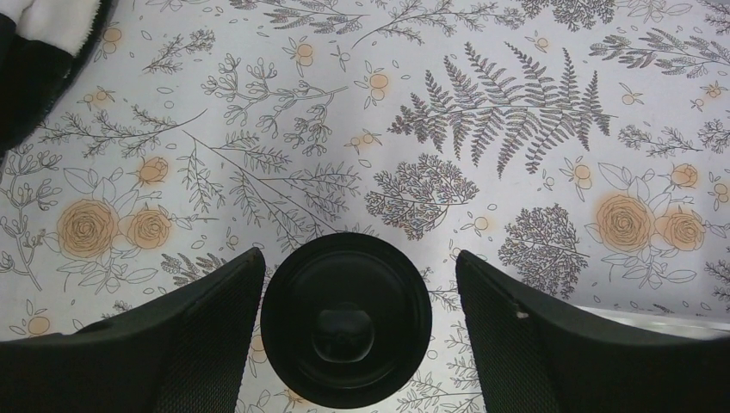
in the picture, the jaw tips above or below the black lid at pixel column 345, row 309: Above.
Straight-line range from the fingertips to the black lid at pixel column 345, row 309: 3 centimeters.
